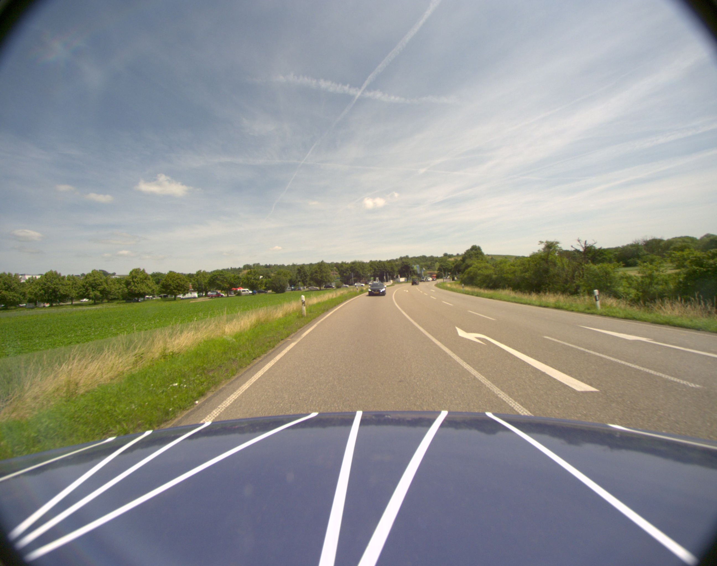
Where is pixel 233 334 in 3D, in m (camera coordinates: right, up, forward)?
(-4.25, -1.64, 8.49)

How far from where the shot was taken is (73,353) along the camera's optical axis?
1070 centimetres

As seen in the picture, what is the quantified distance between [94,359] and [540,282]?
33704 mm

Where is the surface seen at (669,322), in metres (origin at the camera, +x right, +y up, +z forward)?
(9.50, -1.12, 7.73)

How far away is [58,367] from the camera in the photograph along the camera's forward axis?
26.9ft

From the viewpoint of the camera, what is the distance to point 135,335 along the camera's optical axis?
50.3 ft

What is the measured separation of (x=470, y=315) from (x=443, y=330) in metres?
3.97

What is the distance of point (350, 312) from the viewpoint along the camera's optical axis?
45.8ft

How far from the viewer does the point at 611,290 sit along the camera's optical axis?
17318mm

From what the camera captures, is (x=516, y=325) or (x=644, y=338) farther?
(x=516, y=325)

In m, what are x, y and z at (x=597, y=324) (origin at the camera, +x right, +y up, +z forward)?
(8.27, -1.34, 8.76)

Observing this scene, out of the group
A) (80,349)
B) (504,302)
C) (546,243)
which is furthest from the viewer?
(546,243)

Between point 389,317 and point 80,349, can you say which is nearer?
point 389,317

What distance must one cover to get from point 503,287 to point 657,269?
82.8ft

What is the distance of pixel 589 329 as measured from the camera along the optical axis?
25.8 feet

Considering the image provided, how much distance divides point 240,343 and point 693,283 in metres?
19.9

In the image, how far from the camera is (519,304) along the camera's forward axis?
15.8m

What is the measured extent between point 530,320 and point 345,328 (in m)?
7.24

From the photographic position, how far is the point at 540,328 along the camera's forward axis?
26.8 feet

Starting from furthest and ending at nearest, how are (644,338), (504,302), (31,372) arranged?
1. (504,302)
2. (31,372)
3. (644,338)

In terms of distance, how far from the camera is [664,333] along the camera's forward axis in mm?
7163

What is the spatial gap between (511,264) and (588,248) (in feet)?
46.7

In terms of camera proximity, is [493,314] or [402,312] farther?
[402,312]
